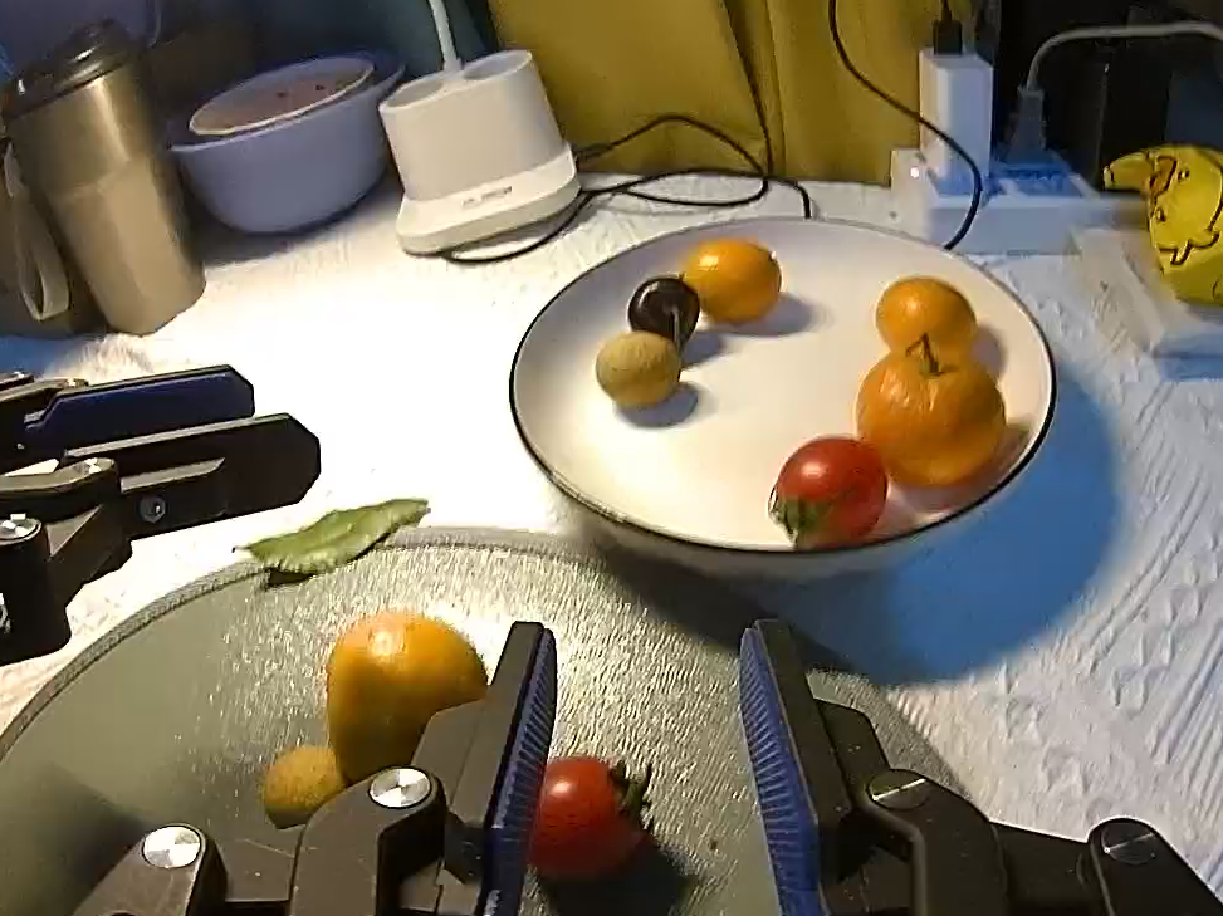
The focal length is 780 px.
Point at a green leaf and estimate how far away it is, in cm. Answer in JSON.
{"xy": [346, 533], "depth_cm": 24.0}
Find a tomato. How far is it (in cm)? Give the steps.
Position in the image: (828, 499)
Edge pixels: (771, 497), (886, 486)
Apparent span = √((886 - 771)² + (497 - 486)²) = 116 px
Actual span ≈ 3.1 cm
Distance = focal length × actual span / apparent span = 780 × 3.1 / 116 = 20.8 cm
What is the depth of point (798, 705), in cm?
9.6
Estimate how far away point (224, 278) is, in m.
0.400
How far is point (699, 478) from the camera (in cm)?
23.9
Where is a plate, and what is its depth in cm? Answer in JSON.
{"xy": [674, 483], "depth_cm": 23.8}
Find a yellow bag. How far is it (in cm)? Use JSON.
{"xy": [1219, 255], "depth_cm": 23.0}
